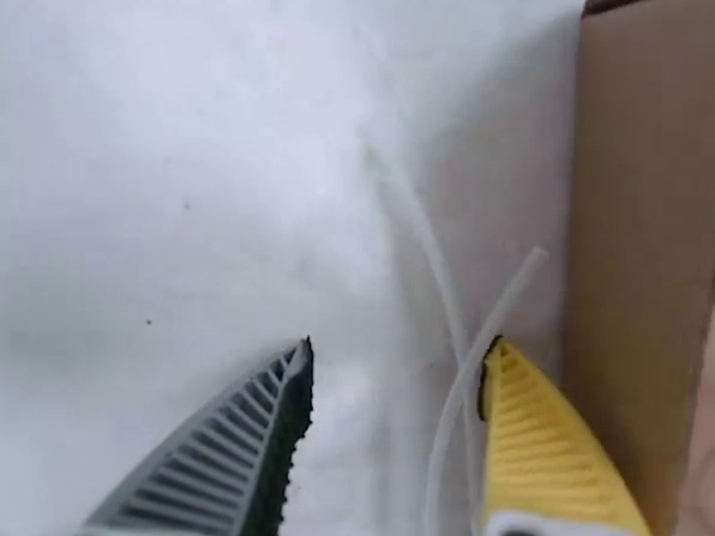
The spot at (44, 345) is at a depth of 135 millimeters.
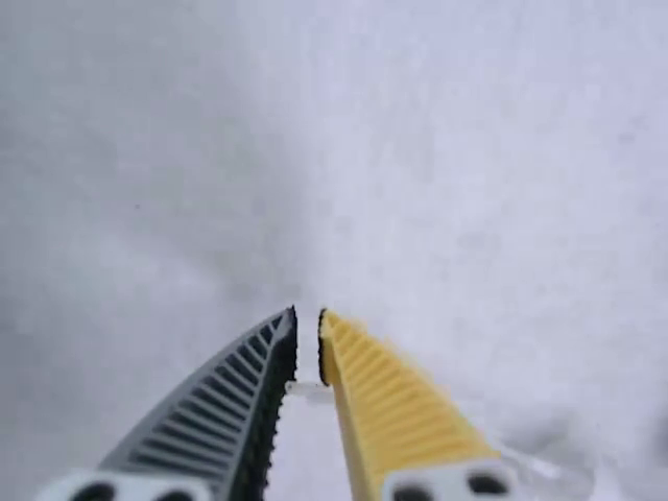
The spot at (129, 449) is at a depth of 83 millimeters.
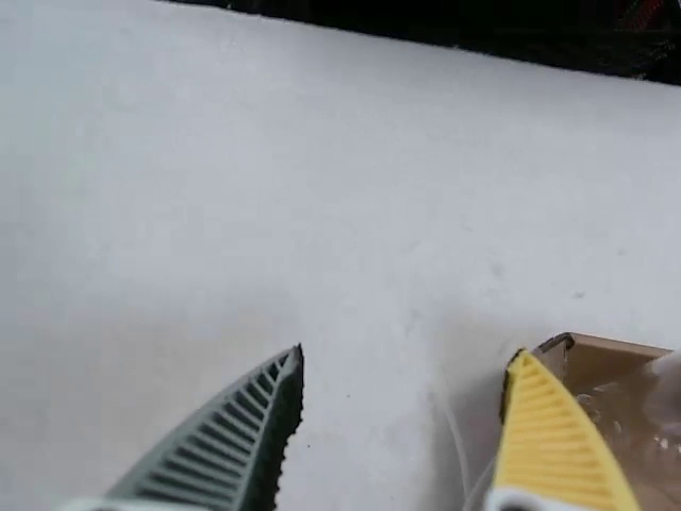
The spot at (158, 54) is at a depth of 234 millimeters.
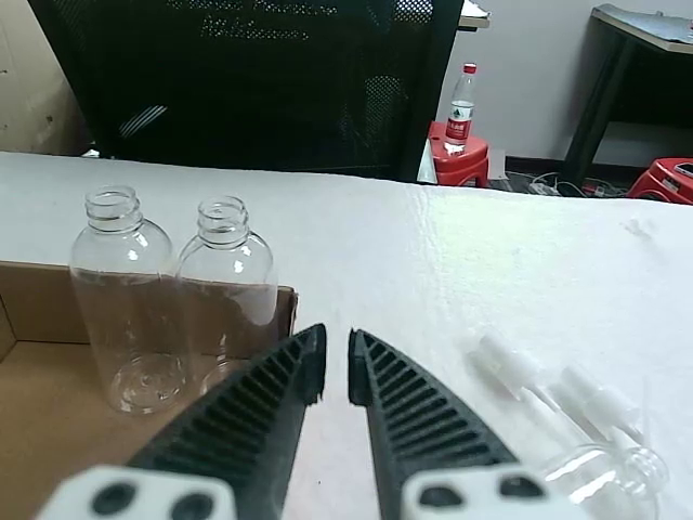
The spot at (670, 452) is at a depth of 295 millimeters.
